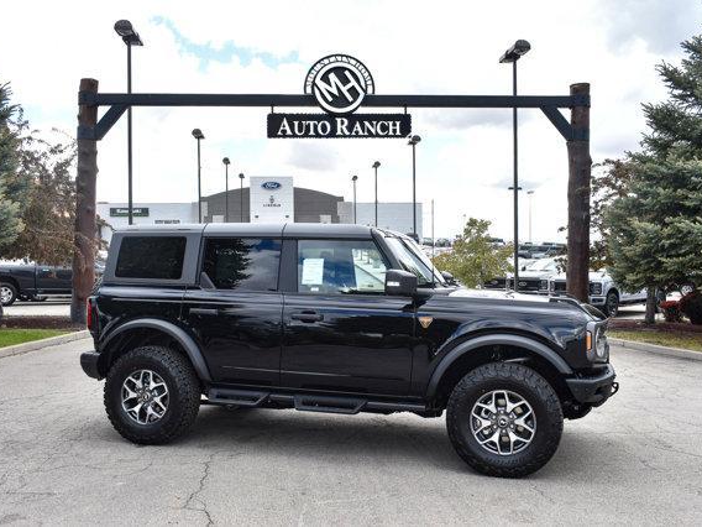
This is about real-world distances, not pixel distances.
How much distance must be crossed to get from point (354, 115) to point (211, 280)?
9175 millimetres

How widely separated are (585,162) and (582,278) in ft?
8.35

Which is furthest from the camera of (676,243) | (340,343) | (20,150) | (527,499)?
(20,150)

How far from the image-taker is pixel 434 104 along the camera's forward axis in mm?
14278

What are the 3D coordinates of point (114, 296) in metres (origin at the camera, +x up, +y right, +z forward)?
(-0.29, -2.13, 5.99)

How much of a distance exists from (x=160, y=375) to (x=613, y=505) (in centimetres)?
367

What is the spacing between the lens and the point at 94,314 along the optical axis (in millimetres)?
6015

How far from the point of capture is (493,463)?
4945 mm

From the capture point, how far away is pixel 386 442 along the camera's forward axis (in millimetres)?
5950

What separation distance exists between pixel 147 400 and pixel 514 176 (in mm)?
17545

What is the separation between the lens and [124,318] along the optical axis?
5.93 meters

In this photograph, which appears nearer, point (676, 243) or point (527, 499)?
point (527, 499)

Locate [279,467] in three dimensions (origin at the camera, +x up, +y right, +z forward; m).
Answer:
(-1.59, -0.55, 5.17)

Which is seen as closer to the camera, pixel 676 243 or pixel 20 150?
pixel 676 243

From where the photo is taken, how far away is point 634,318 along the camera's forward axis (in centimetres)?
1949

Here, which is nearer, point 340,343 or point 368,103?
point 340,343

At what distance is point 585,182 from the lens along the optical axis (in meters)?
14.5

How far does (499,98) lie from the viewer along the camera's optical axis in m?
14.3

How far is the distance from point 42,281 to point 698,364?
1942 centimetres

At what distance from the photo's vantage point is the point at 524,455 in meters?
4.91

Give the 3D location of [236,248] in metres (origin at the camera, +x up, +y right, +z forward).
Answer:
(0.14, -1.02, 5.91)

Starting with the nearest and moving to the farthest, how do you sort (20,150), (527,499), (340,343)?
(527,499) < (340,343) < (20,150)

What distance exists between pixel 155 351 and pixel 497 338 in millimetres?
2917
